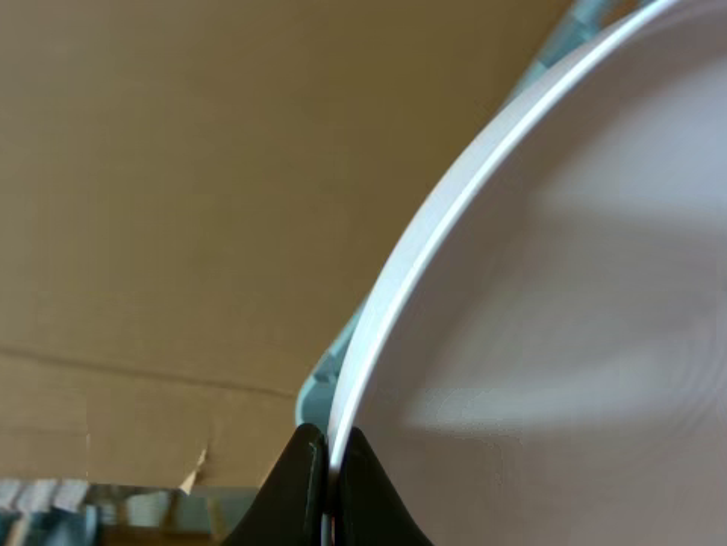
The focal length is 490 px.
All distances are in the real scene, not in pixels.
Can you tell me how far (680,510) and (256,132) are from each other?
0.331m

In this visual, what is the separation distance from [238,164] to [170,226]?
2.88 inches

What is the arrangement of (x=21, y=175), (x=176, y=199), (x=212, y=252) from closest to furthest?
(x=21, y=175), (x=176, y=199), (x=212, y=252)

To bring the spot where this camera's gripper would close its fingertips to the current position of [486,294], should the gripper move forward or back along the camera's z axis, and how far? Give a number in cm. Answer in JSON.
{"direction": "forward", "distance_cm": 1.9}

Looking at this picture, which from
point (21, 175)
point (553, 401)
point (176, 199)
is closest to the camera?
point (553, 401)

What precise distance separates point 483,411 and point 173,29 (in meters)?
0.311

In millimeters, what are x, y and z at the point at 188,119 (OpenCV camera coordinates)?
(-126, -110, 344)

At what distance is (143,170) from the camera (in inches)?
13.76

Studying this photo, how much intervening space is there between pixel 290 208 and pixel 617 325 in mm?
314

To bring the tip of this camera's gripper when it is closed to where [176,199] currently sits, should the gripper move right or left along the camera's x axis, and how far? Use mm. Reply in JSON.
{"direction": "left", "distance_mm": 137}

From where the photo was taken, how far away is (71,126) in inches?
12.43

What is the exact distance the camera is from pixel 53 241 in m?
0.347

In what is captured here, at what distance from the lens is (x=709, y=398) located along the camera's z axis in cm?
15.2

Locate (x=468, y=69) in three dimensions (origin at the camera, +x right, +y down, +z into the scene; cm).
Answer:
(8.6, -16.8, 41.2)

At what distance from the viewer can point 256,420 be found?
52.7cm

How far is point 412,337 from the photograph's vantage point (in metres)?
0.104

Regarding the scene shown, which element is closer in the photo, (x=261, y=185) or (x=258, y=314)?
(x=261, y=185)

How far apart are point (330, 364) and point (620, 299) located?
30.2cm

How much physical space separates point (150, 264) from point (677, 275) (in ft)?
1.180

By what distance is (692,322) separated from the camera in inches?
5.61

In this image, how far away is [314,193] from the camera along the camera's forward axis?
0.416 meters

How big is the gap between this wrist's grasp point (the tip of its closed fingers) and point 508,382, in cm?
5.4

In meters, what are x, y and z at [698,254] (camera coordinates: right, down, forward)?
(0.087, -0.005, 0.133)

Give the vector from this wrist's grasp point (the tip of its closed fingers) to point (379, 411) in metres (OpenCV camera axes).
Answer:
(0.011, -0.004, 0.011)

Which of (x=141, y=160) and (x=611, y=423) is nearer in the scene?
(x=611, y=423)

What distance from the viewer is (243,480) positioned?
0.568m

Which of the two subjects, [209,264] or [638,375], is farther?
[209,264]
